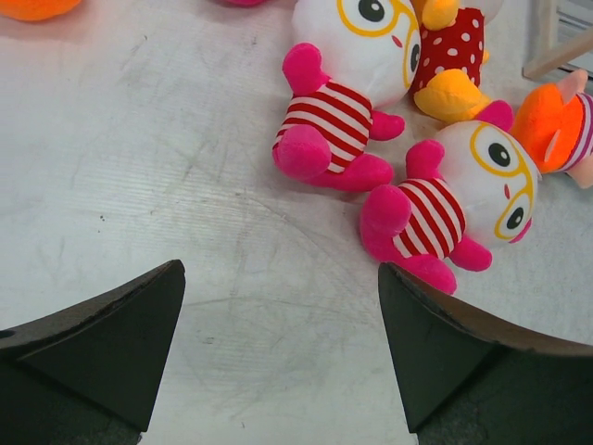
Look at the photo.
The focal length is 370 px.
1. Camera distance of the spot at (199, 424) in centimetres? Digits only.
30.9
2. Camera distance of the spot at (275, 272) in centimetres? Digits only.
33.4
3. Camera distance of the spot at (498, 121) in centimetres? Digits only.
33.8
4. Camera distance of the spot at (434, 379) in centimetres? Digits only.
9.0
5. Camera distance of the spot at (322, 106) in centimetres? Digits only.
28.0
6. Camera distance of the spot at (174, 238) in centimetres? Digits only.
31.3
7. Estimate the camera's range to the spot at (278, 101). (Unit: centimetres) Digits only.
34.5
